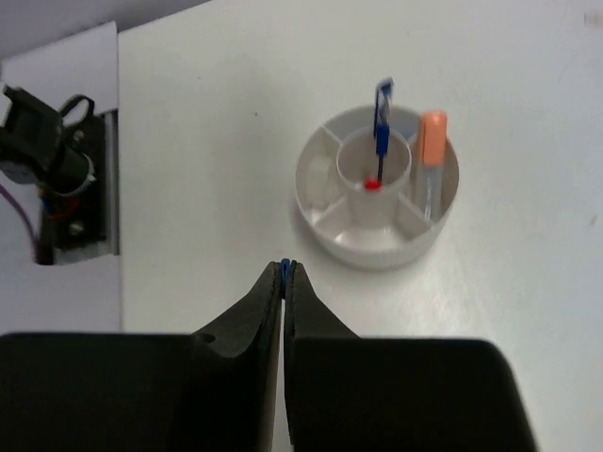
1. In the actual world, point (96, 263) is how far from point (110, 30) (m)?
Just about 0.418 m.
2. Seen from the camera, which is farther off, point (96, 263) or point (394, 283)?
Point (96, 263), it's more distant.
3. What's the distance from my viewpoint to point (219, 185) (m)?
Estimated at 0.477 m.
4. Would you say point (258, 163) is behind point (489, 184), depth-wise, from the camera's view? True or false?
True.
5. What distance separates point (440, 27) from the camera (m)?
Point (440, 27) sits about 0.491 m away.
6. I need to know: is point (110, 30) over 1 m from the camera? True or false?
False.
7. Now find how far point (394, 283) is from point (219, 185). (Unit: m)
That's roughly 0.251 m.
